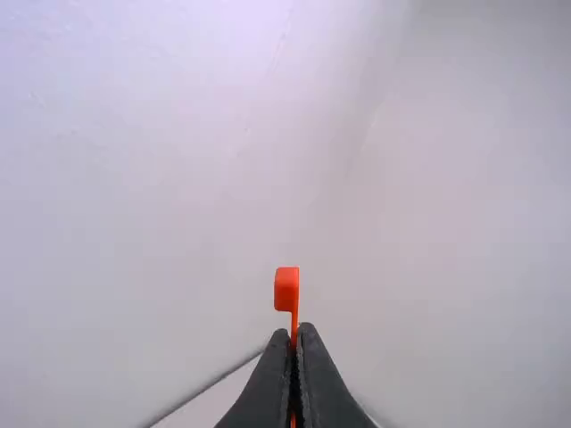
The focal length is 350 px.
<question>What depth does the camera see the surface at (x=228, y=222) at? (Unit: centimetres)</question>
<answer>approximately 60.3 cm</answer>
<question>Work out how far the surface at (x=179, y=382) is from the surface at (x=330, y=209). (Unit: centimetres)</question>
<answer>approximately 55.2 cm</answer>
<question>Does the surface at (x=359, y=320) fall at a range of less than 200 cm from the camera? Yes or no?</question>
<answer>yes</answer>
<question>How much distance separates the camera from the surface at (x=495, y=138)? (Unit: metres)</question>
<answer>approximately 0.778 m</answer>
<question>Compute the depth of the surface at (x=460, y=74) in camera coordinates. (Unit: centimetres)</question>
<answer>approximately 80.7 cm</answer>
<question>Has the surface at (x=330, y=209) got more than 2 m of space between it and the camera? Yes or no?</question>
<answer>no</answer>
